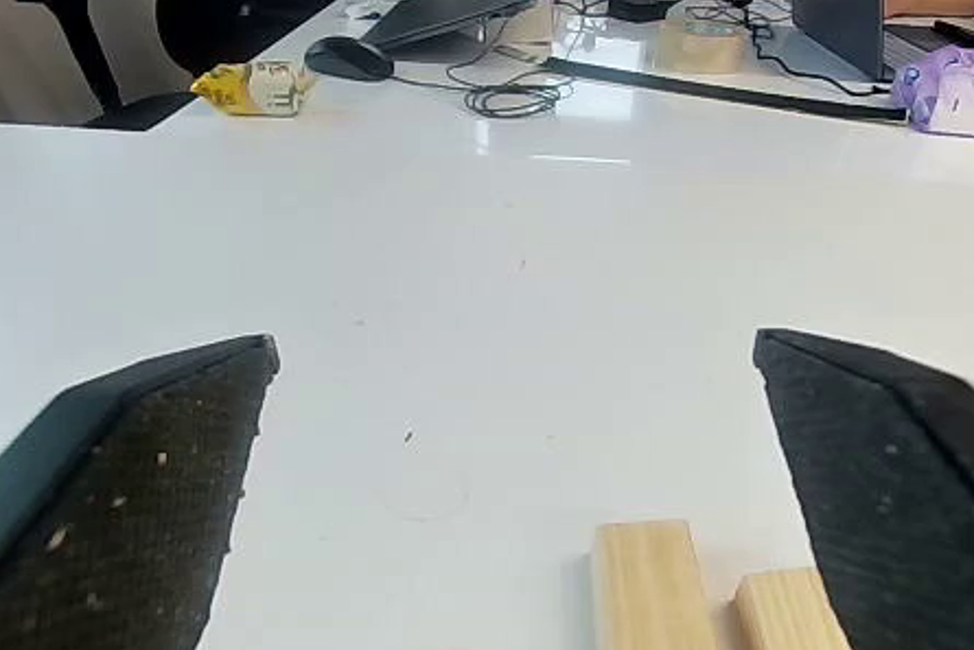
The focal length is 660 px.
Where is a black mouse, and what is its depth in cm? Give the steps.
Position in the image: (344, 57)
Endpoints: (308, 50), (392, 67)
Size in pixels = sqrt((392 - 308)^2 + (67 - 50)^2) = 86 px
Physical size: about 9.7 cm
Distance from the camera = focal length * physical size / size in pixels = 660 * 9.7 / 86 = 74.4 cm
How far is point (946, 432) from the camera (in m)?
0.062
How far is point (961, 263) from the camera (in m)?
0.444
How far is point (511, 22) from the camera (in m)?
0.854
